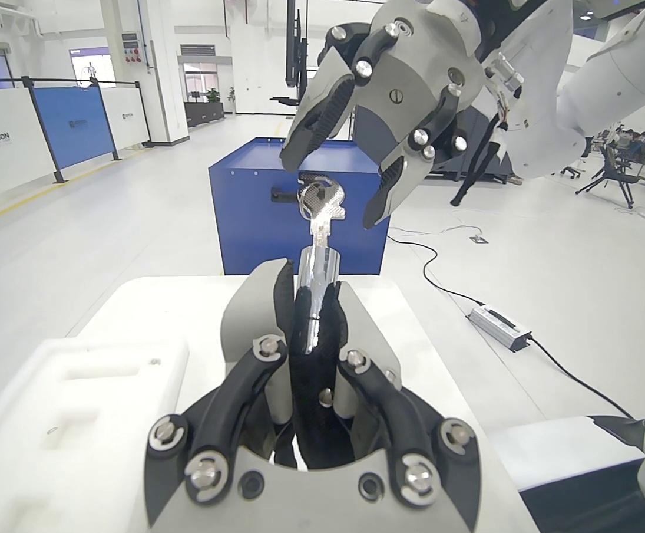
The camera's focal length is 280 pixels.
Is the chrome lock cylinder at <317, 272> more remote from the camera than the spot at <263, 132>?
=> no
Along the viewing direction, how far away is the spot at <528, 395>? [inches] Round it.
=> 43
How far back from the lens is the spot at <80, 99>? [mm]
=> 3809
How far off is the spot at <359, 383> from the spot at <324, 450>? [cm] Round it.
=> 4
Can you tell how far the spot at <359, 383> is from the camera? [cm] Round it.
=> 8
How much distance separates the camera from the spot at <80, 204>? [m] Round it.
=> 2.75
